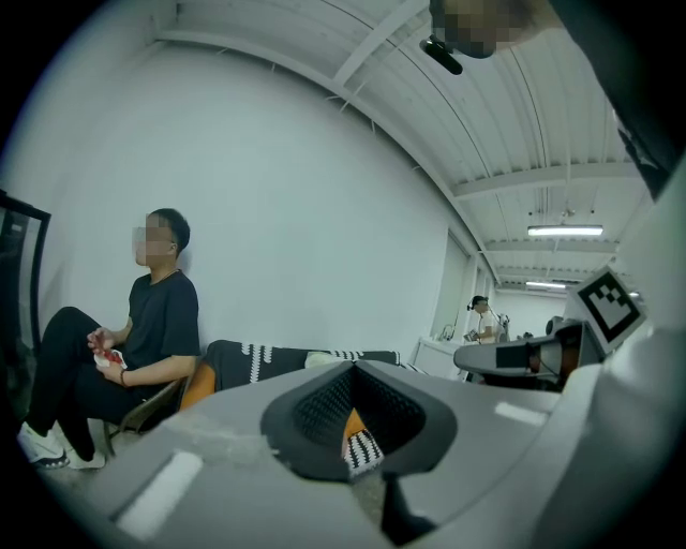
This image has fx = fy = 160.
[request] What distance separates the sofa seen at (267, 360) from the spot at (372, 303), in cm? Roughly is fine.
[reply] approximately 87 centimeters
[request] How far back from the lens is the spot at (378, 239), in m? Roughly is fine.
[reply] approximately 1.34 meters
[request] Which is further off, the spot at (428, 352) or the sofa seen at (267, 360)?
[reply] the spot at (428, 352)
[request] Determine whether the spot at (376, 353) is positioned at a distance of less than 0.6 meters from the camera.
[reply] nope
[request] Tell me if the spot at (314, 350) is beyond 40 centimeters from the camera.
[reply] yep
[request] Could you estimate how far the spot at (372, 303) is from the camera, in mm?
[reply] approximately 1314 millimeters
